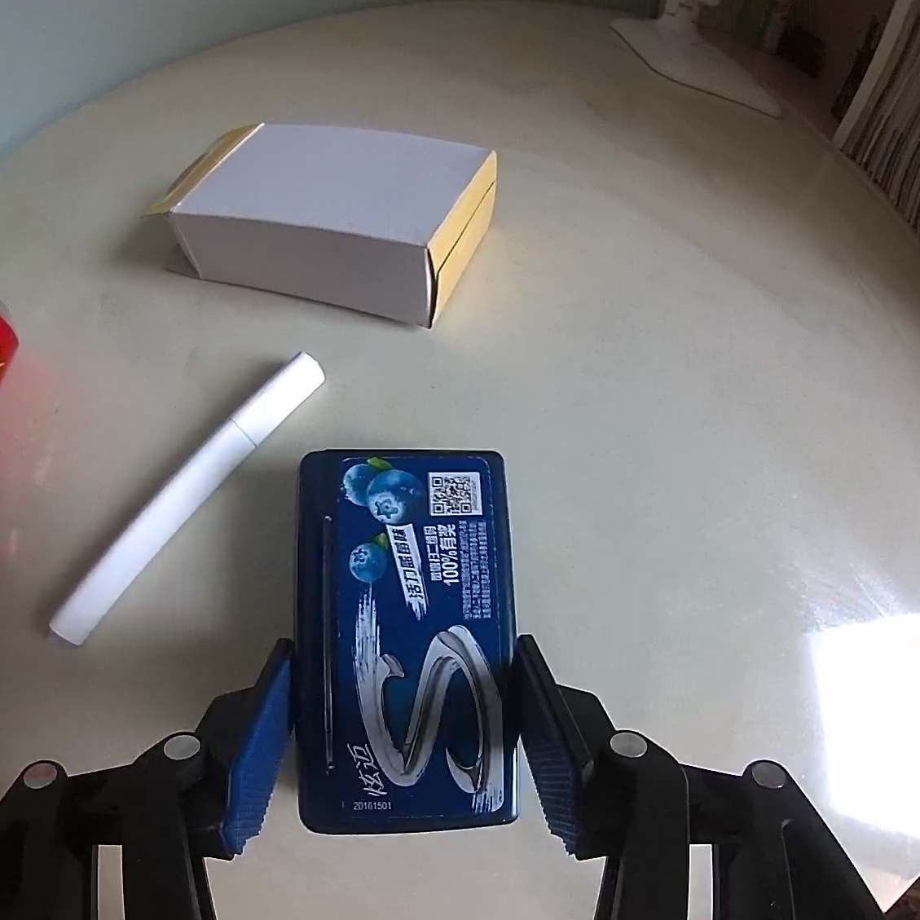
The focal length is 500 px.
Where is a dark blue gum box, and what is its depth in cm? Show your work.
Pixel: (407, 634)
Opposite edges: (294, 642), (515, 640)
Size in pixels = √((515 - 294)² + (642 - 640)²) = 221 px
Physical size ≈ 4.9 cm
Depth = focal length · physical size / size in pixels = 500 · 4.9 / 221 = 11.1 cm
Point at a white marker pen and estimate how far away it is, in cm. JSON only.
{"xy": [195, 495], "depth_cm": 13.7}
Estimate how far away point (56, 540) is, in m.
0.141
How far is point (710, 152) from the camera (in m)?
0.178
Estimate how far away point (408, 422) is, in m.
0.143
